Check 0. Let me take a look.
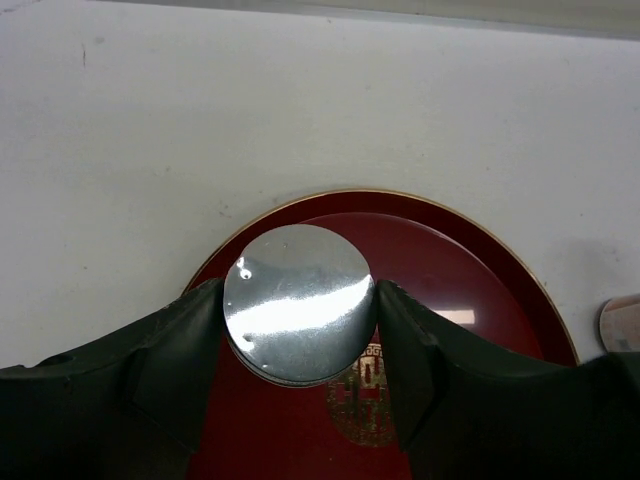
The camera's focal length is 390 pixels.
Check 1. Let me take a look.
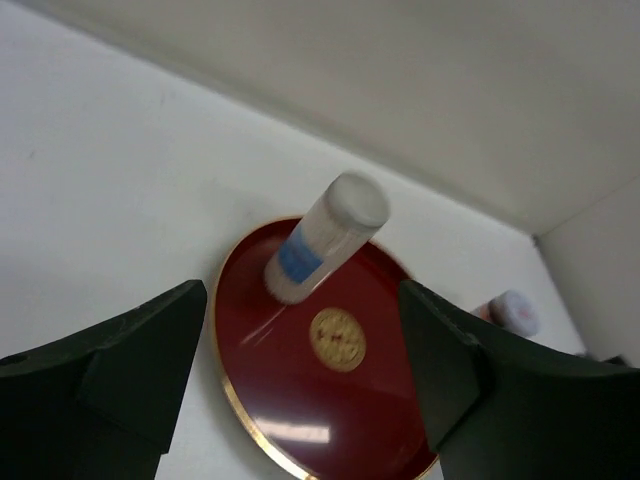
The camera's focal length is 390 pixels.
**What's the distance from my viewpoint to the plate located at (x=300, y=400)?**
Roughly 0.361 m.

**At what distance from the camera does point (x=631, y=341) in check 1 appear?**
Approximately 0.705 m.

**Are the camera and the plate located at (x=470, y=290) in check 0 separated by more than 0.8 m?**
nope

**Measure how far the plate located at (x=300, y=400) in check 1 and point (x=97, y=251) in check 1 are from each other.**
Best guess: 0.227 m.

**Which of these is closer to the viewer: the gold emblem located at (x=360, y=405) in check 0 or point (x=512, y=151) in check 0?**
The nearer one is the gold emblem located at (x=360, y=405) in check 0.

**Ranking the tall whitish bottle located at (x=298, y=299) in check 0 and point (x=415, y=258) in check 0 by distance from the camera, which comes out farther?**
I think point (x=415, y=258) in check 0.

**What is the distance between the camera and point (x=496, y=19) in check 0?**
I'd estimate 0.403 m.

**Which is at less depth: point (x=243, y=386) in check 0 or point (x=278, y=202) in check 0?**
Should be point (x=243, y=386) in check 0.

